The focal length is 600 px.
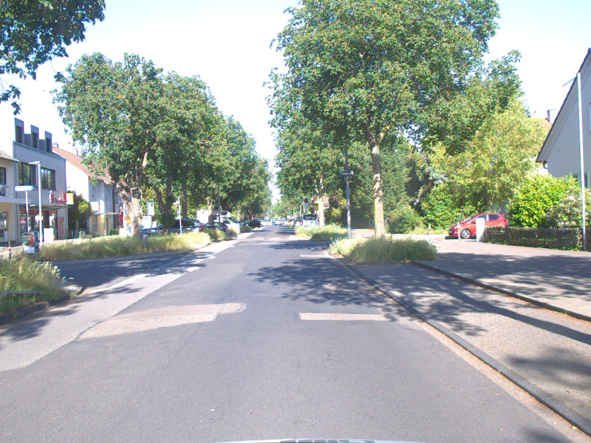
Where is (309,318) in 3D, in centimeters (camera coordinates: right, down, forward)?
(22, 147, 946)

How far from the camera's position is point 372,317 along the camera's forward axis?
959cm

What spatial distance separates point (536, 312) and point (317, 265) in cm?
1105

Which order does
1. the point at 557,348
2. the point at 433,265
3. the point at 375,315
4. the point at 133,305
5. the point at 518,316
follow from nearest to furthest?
the point at 557,348 → the point at 518,316 → the point at 375,315 → the point at 133,305 → the point at 433,265

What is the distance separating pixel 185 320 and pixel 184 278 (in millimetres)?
7278

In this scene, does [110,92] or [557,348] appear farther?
[110,92]

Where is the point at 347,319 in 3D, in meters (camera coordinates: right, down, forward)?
(0.81, 1.46, 9.33)

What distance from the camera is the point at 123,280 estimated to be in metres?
17.2

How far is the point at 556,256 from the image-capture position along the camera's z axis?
56.1 feet

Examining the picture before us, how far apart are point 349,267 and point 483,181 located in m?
23.2

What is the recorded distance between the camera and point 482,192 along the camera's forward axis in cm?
4247

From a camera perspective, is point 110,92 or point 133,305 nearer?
point 133,305

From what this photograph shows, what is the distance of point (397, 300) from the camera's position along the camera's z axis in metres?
11.6

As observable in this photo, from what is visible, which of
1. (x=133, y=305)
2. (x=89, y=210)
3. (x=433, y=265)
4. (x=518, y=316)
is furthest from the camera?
(x=89, y=210)

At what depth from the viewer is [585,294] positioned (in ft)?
32.7

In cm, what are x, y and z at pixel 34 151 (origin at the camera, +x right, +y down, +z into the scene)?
(-2211, -566, 5054)

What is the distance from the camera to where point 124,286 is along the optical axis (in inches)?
607

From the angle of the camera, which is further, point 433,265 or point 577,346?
point 433,265

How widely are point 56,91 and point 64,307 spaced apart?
24.1 meters

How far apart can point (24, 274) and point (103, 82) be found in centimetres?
2301

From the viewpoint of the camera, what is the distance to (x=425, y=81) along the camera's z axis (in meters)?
19.4

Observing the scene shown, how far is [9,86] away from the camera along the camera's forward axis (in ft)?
44.4

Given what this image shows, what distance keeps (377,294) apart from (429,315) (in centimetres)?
307
